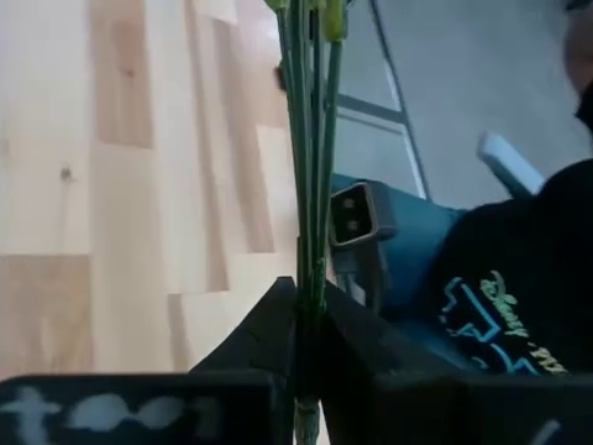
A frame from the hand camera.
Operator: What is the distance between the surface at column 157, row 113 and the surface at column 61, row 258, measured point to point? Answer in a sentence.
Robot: The distance is about 12.3 centimetres.
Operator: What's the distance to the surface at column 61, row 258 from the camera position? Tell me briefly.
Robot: Depth: 21.2 centimetres.
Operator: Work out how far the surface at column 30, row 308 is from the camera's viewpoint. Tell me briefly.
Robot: 19.6 centimetres, roughly.
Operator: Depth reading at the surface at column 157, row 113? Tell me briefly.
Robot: Roughly 28.0 centimetres from the viewpoint.
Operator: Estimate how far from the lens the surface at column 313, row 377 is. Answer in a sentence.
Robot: That's 8.9 centimetres.
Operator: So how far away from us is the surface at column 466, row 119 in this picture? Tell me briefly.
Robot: Roughly 260.6 centimetres from the viewpoint.
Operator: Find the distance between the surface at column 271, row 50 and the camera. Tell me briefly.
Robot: Depth: 37.8 centimetres.
